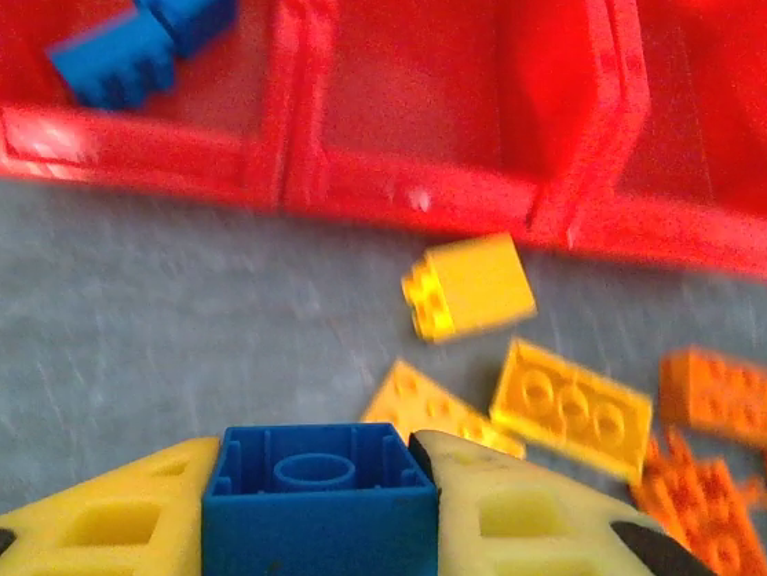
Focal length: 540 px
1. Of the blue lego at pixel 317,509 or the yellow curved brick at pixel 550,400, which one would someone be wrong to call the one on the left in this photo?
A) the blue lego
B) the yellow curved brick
B
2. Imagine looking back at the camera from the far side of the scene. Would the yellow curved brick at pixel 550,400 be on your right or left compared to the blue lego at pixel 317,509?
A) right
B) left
B
